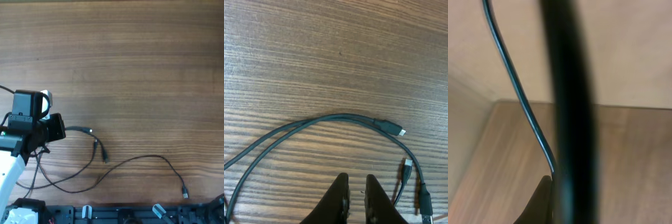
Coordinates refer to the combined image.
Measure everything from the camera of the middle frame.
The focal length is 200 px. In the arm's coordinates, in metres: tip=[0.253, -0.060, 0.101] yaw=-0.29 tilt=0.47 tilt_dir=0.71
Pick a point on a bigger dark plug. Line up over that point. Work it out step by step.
Bigger dark plug: at (425, 203)
Spot straight below the gripper: (328, 138)
Offset right in the picture ≈ 0.111 m
Offset up in the picture ≈ -0.082 m
Picture right, in the arm's axes = (cos(yaw), sin(yaw)) = (cos(-0.29), sin(-0.29)) = (0.958, -0.286)
Picture up, in the arm's axes = (-sin(yaw), cos(yaw)) = (0.286, 0.958)
Move = offset right * picture right + offset up * picture up = 0.111 * (0.958, -0.286) + (-0.082) * (0.286, 0.958) = (0.083, -0.110) m
Target = tip + move = (0.253, -0.060) + (0.083, -0.110) = (0.336, -0.170) m
Length of the move = sqrt(0.083^2 + (-0.110)^2) = 0.138 m
Lined up before the move (within 0.02 m)? 0.138 >= 0.02, so no
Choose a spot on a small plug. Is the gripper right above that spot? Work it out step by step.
Small plug: at (397, 129)
Spot straight below the gripper: (328, 138)
Offset right in the picture ≈ 0.073 m
Offset up in the picture ≈ 0.007 m
Picture right, in the arm's axes = (cos(yaw), sin(yaw)) = (cos(-0.29), sin(-0.29)) = (0.958, -0.286)
Picture up, in the arm's axes = (-sin(yaw), cos(yaw)) = (0.286, 0.958)
Move = offset right * picture right + offset up * picture up = 0.073 * (0.958, -0.286) + 0.007 * (0.286, 0.958) = (0.072, -0.014) m
Target = tip + move = (0.253, -0.060) + (0.072, -0.014) = (0.325, -0.074) m
Length of the move = sqrt(0.072^2 + (-0.014)^2) = 0.073 m
Lined up (within 0.02 m)? 0.073 >= 0.02, so no
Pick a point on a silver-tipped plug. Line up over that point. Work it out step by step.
Silver-tipped plug: at (407, 164)
Spot straight below the gripper: (328, 138)
Offset right in the picture ≈ 0.090 m
Offset up in the picture ≈ -0.035 m
Picture right, in the arm's axes = (cos(yaw), sin(yaw)) = (cos(-0.29), sin(-0.29)) = (0.958, -0.286)
Picture up, in the arm's axes = (-sin(yaw), cos(yaw)) = (0.286, 0.958)
Move = offset right * picture right + offset up * picture up = 0.090 * (0.958, -0.286) + (-0.035) * (0.286, 0.958) = (0.076, -0.059) m
Target = tip + move = (0.253, -0.060) + (0.076, -0.059) = (0.329, -0.119) m
Length of the move = sqrt(0.076^2 + (-0.059)^2) = 0.096 m
Lined up before the move (within 0.02 m)? 0.096 >= 0.02, so no
